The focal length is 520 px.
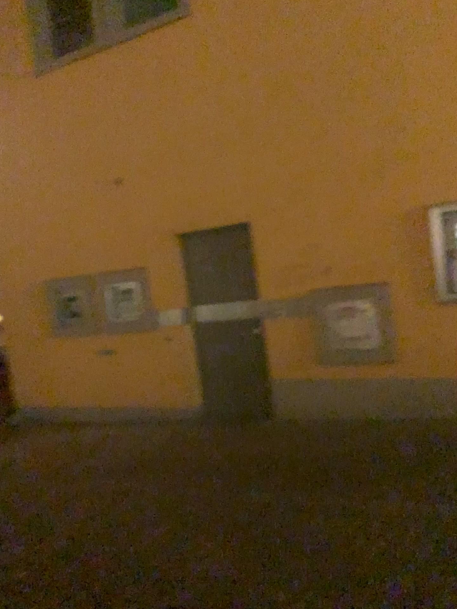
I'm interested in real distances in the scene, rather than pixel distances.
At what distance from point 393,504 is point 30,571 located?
7.16 ft

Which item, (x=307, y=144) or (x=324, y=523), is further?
(x=307, y=144)

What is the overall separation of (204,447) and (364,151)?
3.00 m

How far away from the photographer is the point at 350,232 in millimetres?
4611

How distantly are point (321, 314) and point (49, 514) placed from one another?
2812mm

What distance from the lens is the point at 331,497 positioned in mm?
3377

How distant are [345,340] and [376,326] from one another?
32 centimetres

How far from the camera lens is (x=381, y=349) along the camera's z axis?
15.1ft

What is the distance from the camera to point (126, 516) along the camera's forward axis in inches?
140

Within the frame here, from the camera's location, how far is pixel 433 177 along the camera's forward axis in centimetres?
425

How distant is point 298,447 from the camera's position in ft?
14.3

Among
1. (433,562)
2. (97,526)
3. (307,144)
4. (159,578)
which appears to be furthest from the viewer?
(307,144)

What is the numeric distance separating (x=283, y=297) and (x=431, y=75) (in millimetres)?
2259

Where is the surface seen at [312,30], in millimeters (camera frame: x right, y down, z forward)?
(741, -2430, 4540)

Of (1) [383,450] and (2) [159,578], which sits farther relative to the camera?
(1) [383,450]

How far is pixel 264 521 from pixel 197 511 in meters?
0.51

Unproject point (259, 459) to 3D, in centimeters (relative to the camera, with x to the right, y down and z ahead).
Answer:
(26, 127, 424)

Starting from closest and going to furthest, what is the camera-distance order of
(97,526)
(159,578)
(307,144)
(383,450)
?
1. (159,578)
2. (97,526)
3. (383,450)
4. (307,144)

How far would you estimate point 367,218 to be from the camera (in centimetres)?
453

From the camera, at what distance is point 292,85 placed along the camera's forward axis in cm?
468

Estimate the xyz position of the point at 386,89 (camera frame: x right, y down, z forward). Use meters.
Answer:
(1.33, -1.81, 4.32)

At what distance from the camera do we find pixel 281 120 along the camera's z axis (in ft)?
15.7
